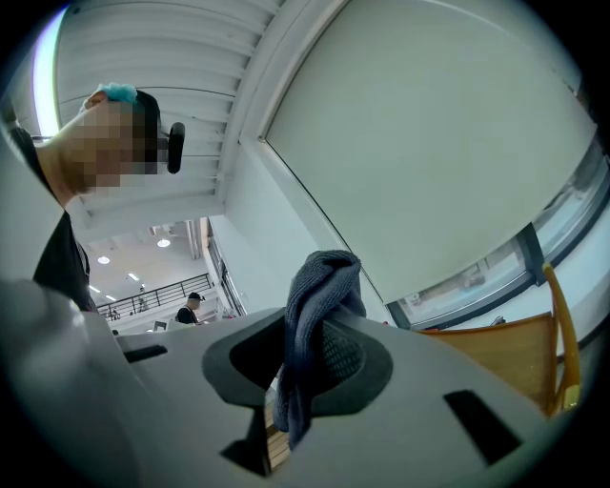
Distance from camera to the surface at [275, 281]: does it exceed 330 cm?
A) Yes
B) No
B)
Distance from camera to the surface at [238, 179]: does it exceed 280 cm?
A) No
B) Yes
A)
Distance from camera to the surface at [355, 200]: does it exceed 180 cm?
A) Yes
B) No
B)
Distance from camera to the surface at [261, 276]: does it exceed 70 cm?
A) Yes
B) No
A)
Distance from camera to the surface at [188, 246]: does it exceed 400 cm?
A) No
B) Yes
B)
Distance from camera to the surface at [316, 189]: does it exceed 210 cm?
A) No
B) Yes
A)
